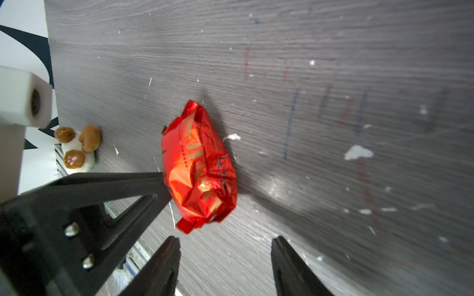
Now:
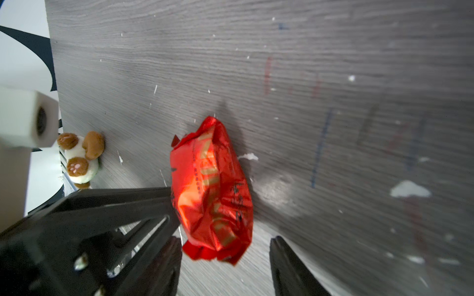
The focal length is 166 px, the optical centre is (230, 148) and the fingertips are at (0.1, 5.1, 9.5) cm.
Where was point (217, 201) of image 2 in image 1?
[204, 174]
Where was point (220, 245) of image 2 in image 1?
[208, 212]
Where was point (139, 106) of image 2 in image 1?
[135, 98]
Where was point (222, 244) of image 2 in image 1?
[210, 210]
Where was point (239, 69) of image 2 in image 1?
[223, 59]
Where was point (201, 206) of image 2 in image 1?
[189, 179]
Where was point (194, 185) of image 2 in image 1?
[181, 161]
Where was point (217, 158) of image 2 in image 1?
[199, 134]
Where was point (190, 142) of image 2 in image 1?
[177, 125]
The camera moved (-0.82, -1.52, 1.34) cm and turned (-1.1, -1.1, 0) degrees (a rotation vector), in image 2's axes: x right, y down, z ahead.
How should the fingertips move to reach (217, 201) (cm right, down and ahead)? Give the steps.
In image 1: (204, 174)
Lens distortion: small
With the camera's turn undone = (204, 174) rotated by (1.1, 1.1, 0) degrees = (207, 171)
Parallax in y = 171 - 201 = -30 px
Pixels from centre = 171 - 148 = 23 px
Depth = (focal length * move down - pixels from centre * move ahead) / parallax = (166 * (-1.52) - 23 * 1.34) / (-30) = (-252.32 - 30.82) / (-30) = -283.14 / (-30) = 9.4 cm
Right of the camera: about -0.8 cm
Down from the camera: about 2.8 cm
Offset = (right, down, depth) - fingertips = (-0.8, 2.8, 9.4) - (0.1, 5.1, 9.5) = (-0.9, -2.3, -0.1) cm
Between the fingers? no
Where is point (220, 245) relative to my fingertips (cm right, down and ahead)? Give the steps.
In image 1: (208, 212)
Lens distortion: small
With the camera's turn undone = (208, 212) rotated by (1.1, 1.1, 0) degrees = (211, 208)
Parallax in y = 208 - 245 = -37 px
Pixels from centre = 208 - 148 = 60 px
Depth = (focal length * move down - pixels from centre * move ahead) / parallax = (166 * (-1.52) - 60 * 1.34) / (-37) = (-252.32 - 80.4) / (-37) = -332.72 / (-37) = 9.0 cm
Right of the camera: about -0.6 cm
Down from the camera: about 4.9 cm
Offset = (right, down, depth) - fingertips = (-0.6, 4.9, 9.0) - (0.1, 5.1, 9.5) = (-0.7, -0.2, -0.5) cm
Between the fingers? yes
